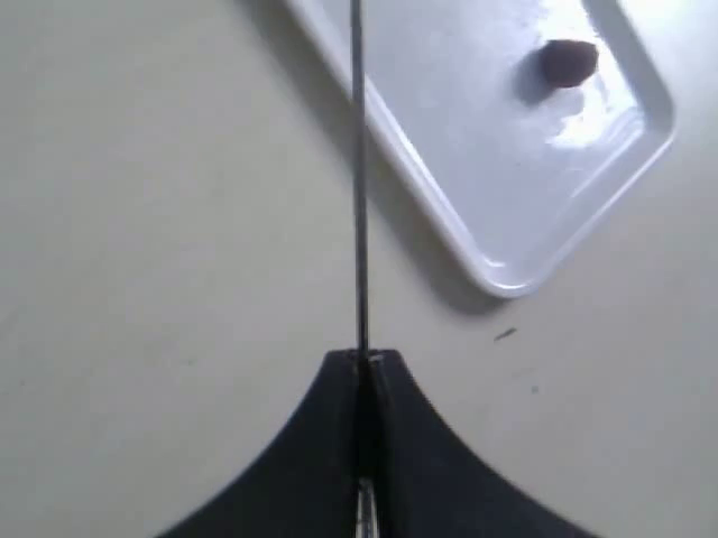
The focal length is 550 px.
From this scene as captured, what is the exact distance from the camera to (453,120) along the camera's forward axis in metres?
0.280

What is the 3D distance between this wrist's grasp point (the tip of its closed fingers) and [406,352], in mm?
135

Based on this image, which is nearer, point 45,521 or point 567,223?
point 45,521

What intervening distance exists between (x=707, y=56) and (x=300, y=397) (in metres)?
0.357

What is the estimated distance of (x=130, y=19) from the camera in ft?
0.731

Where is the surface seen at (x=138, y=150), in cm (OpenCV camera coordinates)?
(-8.5, -3.6, 21.7)

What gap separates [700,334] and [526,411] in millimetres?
140

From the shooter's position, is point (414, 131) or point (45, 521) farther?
point (414, 131)

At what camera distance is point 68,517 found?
18.9 centimetres

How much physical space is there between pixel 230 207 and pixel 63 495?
0.118m

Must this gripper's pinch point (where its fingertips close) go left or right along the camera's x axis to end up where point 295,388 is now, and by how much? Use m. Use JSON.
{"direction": "left", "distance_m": 0.027}

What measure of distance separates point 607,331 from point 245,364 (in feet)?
0.658

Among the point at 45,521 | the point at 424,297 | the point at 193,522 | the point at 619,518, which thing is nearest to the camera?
the point at 193,522

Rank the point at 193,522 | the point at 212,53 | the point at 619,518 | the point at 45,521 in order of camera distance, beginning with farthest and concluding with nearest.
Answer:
the point at 619,518 > the point at 212,53 > the point at 45,521 > the point at 193,522

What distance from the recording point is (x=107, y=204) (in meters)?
0.209

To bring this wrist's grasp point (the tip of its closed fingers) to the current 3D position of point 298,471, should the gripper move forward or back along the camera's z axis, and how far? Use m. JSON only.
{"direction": "back", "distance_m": 0.047}

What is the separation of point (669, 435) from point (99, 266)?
307 mm

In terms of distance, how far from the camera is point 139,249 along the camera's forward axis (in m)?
0.211

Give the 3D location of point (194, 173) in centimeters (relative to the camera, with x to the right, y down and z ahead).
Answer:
(-6.6, -2.9, 22.4)

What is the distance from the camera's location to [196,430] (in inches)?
8.27

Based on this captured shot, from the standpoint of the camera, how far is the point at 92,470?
0.637 feet

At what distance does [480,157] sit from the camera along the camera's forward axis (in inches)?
11.17

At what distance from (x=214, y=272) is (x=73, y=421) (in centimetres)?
7.1

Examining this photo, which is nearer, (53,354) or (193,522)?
(193,522)

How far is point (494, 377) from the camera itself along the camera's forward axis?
27.0cm

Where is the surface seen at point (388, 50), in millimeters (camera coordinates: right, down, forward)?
(15, -94, 269)

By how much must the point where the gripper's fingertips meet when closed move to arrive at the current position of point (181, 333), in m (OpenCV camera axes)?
(-0.069, 0.003, 0.093)
